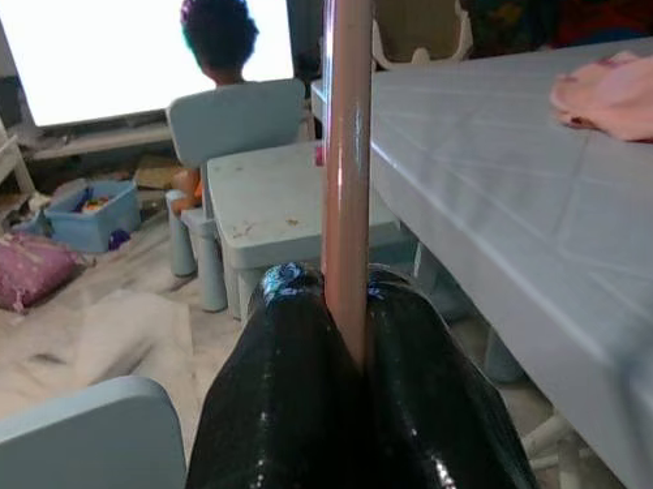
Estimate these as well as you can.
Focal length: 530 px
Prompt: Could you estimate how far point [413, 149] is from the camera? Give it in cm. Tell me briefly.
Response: Measured from the camera, point [413, 149] is 45.0 cm away.

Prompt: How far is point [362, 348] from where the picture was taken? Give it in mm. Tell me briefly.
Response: Measured from the camera, point [362, 348] is 73 mm away.

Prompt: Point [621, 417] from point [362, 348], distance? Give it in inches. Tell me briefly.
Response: The 3D distance between point [621, 417] and point [362, 348] comes to 6.9 in.

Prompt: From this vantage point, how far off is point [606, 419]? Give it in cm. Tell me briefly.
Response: Seen from the camera, point [606, 419] lies at a depth of 21.1 cm.

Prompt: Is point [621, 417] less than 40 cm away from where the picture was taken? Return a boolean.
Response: true

